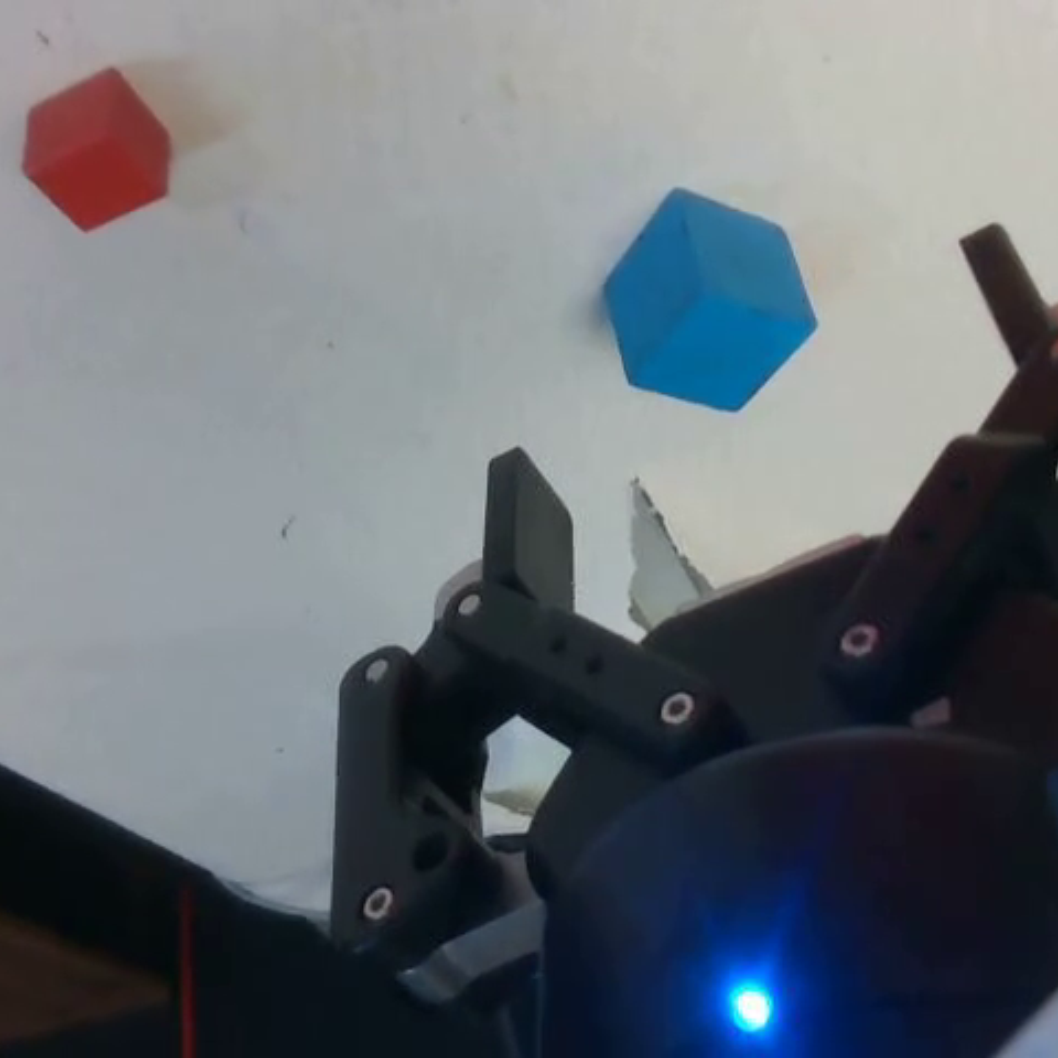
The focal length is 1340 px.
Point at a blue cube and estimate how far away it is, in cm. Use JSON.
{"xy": [708, 300], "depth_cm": 44.0}
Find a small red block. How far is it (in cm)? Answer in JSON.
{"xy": [98, 148], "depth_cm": 37.9}
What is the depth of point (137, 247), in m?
0.448
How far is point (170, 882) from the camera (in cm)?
122.3
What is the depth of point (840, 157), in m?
0.465
